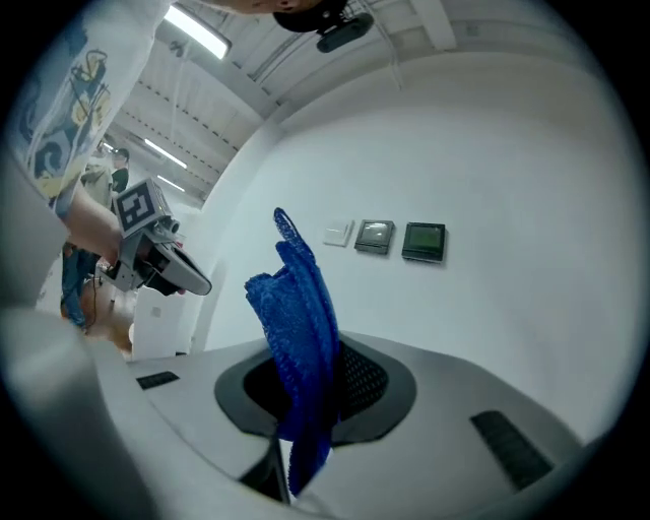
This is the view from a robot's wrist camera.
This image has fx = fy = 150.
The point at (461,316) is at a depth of 0.213 meters.
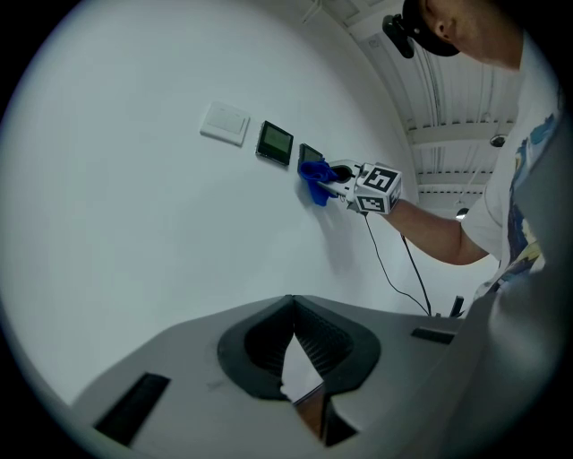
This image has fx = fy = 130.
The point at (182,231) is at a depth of 0.201 meters.
